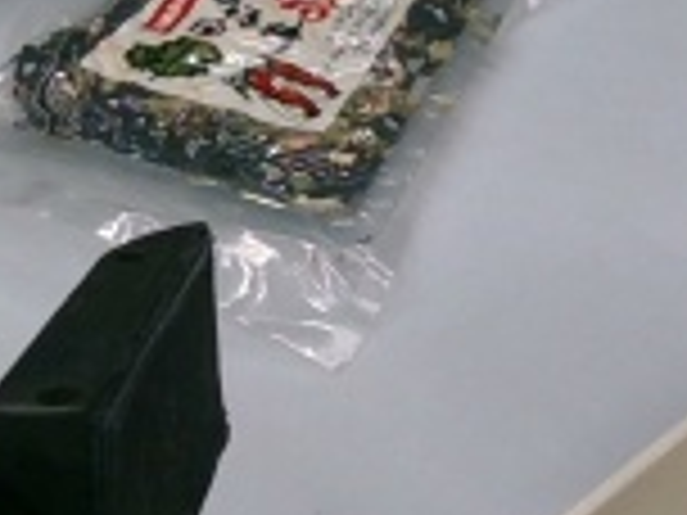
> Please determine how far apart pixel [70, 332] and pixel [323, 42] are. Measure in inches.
12.5 in
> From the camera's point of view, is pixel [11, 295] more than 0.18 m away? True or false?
true
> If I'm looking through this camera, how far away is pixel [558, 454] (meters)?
0.265 m
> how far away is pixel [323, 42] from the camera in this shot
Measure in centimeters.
38.4 cm
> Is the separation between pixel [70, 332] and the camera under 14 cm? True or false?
true
